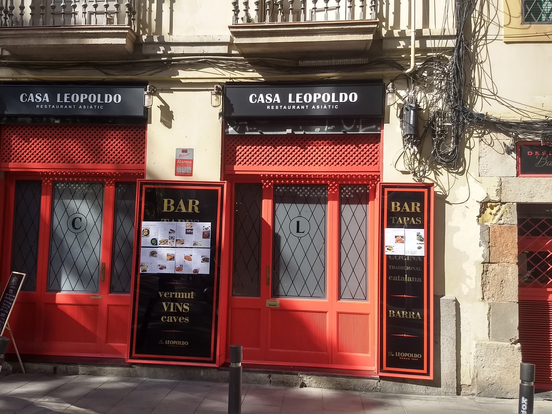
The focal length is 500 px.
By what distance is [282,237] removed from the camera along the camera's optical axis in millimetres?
6747

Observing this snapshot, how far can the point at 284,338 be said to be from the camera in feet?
21.7

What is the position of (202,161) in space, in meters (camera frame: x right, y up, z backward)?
(-0.96, 0.60, -6.57)

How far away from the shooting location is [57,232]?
6884 mm

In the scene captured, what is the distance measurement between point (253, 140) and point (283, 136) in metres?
0.40

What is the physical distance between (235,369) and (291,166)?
3.15m

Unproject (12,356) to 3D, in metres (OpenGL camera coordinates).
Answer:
(-3.46, -1.97, -6.45)

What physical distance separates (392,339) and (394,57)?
139 inches

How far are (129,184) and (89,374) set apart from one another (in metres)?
2.55

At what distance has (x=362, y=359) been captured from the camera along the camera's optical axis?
648cm

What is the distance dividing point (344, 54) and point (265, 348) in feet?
13.0

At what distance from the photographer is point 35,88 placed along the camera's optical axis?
6.79 m

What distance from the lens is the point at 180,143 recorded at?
21.7 ft

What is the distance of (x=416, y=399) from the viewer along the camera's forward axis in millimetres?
5965

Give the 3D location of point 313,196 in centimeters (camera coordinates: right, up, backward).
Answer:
(50, 14, -676)

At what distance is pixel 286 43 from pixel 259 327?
3.67 metres

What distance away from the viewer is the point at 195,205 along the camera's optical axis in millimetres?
6406

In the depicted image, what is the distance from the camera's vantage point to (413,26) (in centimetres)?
623
